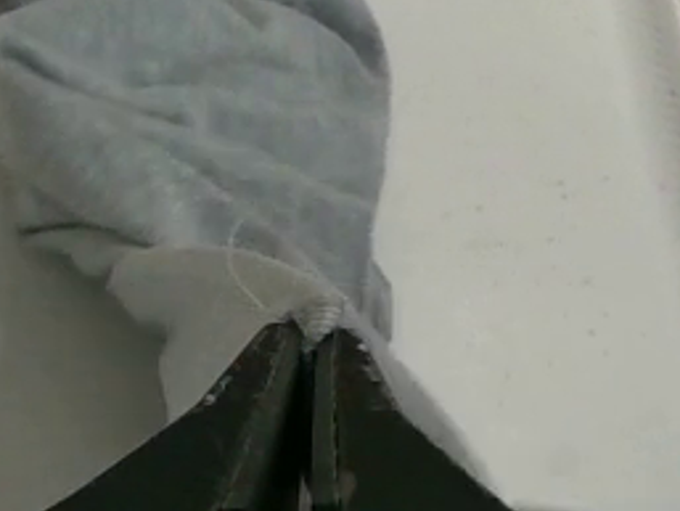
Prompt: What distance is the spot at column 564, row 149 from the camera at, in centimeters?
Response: roughly 59.6 cm

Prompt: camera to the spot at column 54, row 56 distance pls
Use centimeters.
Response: roughly 34.3 cm

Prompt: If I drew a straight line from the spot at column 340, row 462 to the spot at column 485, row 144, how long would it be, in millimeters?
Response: roughly 469 mm

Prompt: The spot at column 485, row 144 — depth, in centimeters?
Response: roughly 54.9 cm

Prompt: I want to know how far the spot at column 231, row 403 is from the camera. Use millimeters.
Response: roughly 109 mm

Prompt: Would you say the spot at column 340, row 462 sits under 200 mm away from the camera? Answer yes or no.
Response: yes

